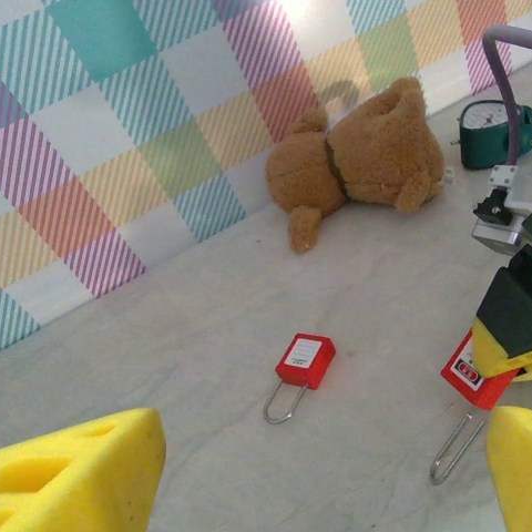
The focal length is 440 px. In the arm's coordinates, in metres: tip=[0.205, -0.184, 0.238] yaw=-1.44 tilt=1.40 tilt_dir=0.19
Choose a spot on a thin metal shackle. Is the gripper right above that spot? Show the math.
Thin metal shackle: pixel (450, 441)
Spot straight below the gripper: below the picture
Offset right in the picture ≈ 0.025 m
Offset up in the picture ≈ 0.120 m
Picture right, in the arm's axes = (cos(yaw), sin(yaw)) = (cos(-1.44), sin(-1.44)) = (0.130, -0.991)
Picture up, in the arm's axes = (-sin(yaw), cos(yaw)) = (0.991, 0.130)
Move = offset right × picture right + offset up × picture up = 0.025 × (0.130, -0.991) + 0.120 × (0.991, 0.130) = (0.122, -0.009) m
New position = tip + move = (0.205, -0.184) + (0.122, -0.009) = (0.327, -0.193) m
Length of the move = √(0.122² + (-0.009)²) = 0.122 m
Lined up (within 0.02 m)? 0.122 ≥ 0.02, so no
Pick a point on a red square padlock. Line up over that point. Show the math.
Red square padlock: pixel (473, 378)
Spot straight below the gripper: below the picture
Offset right in the picture ≈ 0.051 m
Offset up in the picture ≈ 0.143 m
Picture right, in the arm's axes = (cos(yaw), sin(yaw)) = (cos(-1.44), sin(-1.44)) = (0.130, -0.991)
Picture up, in the arm's axes = (-sin(yaw), cos(yaw)) = (0.991, 0.130)
Move = offset right × picture right + offset up × picture up = 0.051 × (0.130, -0.991) + 0.143 × (0.991, 0.130) = (0.148, -0.032) m
New position = tip + move = (0.205, -0.184) + (0.148, -0.032) = (0.353, -0.216) m
Length of the move = √(0.148² + (-0.032)²) = 0.151 m
Lined up to begin with (within 0.02 m)? 0.151 ≥ 0.02, so no
